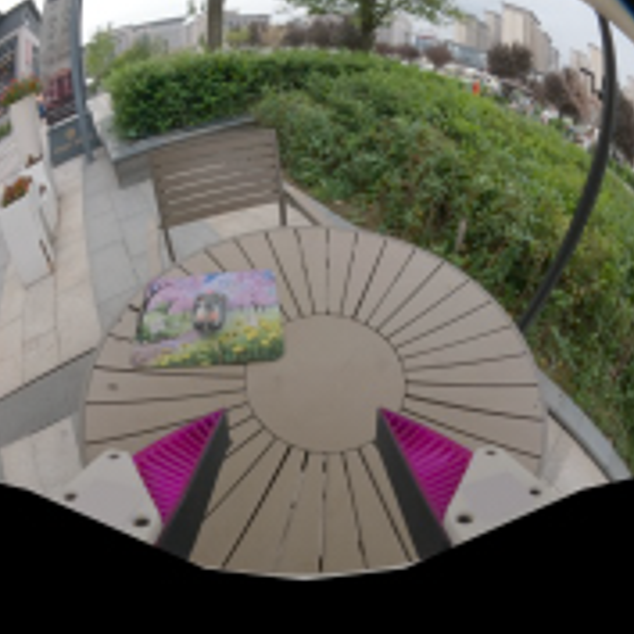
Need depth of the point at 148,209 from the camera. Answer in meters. Maybe 2.17 m.
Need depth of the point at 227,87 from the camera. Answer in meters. Maybe 2.71 m.
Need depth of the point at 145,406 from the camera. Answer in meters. Maybe 0.42 m.
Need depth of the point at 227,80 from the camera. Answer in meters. Maybe 2.68 m.
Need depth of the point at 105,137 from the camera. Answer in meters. Maybe 2.72 m.
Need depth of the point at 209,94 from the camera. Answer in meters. Maybe 2.66 m.
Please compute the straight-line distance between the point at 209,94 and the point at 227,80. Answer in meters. The distance is about 0.29 m.
